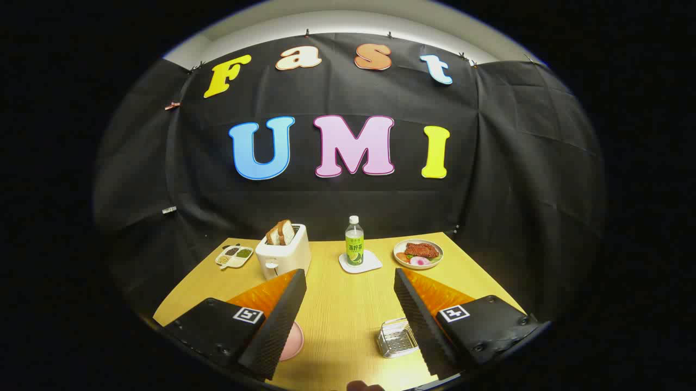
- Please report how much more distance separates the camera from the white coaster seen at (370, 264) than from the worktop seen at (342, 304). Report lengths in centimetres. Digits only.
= 17.5
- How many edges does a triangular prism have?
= A triangular prism has nine edges.
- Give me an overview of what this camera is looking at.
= A fisheye view shows two black and orange gripper jaws over a light wooden table. On the table are a toaster with bread, a bottle on a white base, a plate of food, a divided dish, a small wire basket and a pink round item. Behind it hangs a dark cloth with large colorful letters spelling "Fast UMI".
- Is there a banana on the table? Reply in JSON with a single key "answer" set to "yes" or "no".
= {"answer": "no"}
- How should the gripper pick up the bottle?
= Grip it gently around the middle of its body and keep it upright while lifting.
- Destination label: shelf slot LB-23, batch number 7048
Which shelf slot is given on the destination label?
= Slot LB-23
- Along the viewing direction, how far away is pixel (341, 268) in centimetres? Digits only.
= 60.1
